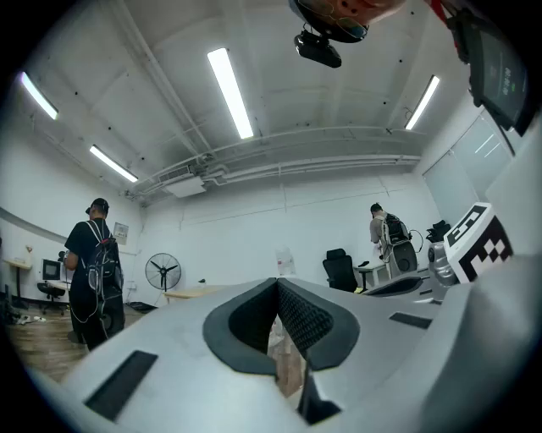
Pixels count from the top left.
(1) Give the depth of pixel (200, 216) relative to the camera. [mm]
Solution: Approx. 2870 mm
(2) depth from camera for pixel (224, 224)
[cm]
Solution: Approx. 272 cm
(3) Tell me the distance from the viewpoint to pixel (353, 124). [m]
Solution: Approx. 2.53 m
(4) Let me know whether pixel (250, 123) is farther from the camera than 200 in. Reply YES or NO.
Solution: NO
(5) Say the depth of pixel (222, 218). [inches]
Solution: Approx. 109 in
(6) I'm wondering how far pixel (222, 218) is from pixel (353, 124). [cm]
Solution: Approx. 393 cm
